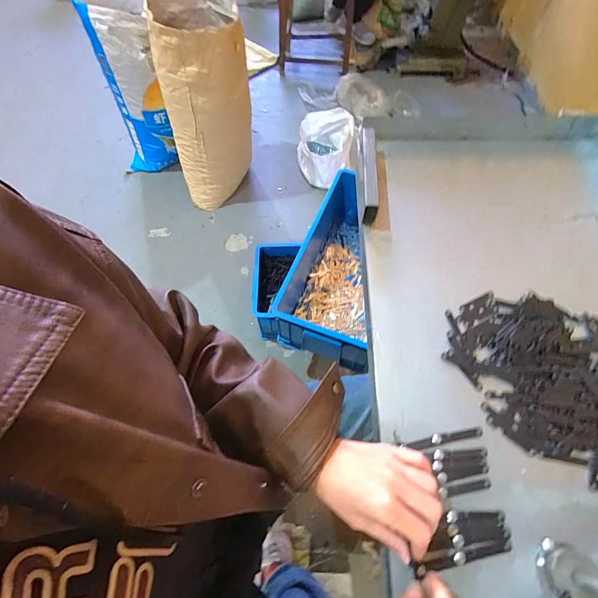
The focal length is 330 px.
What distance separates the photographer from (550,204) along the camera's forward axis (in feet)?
1.66

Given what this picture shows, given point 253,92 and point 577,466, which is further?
point 253,92

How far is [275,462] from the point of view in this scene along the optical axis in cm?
30.9

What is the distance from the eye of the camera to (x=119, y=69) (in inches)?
51.54

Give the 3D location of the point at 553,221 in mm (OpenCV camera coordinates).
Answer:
(372, -113, 489)

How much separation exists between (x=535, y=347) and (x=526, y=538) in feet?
0.63

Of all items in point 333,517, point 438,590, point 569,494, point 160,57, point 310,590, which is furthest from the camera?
point 160,57

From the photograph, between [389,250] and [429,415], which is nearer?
[429,415]

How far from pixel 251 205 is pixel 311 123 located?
1.868 ft

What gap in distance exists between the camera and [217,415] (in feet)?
1.08

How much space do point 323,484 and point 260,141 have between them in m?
1.95

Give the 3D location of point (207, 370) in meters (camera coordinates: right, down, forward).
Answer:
(-0.094, 0.073, 0.344)

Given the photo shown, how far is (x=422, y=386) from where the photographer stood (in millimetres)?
369

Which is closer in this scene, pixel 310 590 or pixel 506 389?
pixel 506 389

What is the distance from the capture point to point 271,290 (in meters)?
1.20

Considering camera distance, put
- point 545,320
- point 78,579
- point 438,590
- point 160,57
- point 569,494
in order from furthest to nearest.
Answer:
point 160,57, point 545,320, point 569,494, point 438,590, point 78,579

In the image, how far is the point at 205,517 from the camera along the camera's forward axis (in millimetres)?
202

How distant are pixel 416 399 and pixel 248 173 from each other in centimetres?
181.1

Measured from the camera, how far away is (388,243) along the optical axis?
470 mm

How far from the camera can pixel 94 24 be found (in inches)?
46.32

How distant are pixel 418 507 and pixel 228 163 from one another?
1.41 meters

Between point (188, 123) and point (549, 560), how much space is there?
150.5cm

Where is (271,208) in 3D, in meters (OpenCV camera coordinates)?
(-0.136, -0.444, 1.633)
